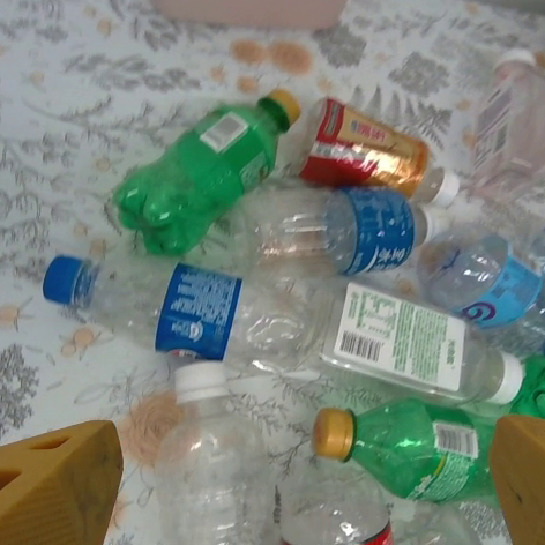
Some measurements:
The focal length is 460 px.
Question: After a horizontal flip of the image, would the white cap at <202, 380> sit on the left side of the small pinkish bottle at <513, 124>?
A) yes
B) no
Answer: B

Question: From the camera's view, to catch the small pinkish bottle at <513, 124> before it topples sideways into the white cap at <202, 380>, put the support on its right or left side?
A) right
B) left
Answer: B

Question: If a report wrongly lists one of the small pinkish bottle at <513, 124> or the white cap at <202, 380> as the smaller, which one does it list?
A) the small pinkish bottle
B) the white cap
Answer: A

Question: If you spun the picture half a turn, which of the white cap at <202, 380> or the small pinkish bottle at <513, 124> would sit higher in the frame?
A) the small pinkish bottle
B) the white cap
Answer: B

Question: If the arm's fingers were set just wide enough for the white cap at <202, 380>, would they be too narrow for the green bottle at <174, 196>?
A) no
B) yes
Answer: B

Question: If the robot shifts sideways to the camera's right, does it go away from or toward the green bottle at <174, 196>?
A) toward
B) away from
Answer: B

